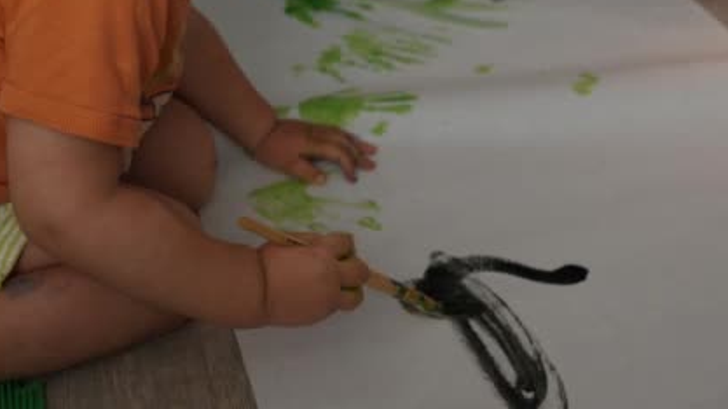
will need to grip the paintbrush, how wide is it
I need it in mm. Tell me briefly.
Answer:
Just about 10 mm.
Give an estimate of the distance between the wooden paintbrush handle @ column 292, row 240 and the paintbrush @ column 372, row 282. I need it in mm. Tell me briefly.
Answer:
Close to 57 mm.
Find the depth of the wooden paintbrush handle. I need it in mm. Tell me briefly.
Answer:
Approximately 995 mm.
